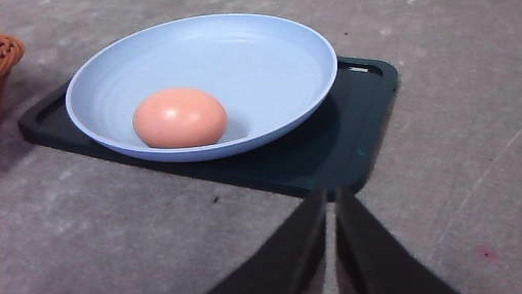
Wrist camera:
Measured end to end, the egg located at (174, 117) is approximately 6 centimeters.
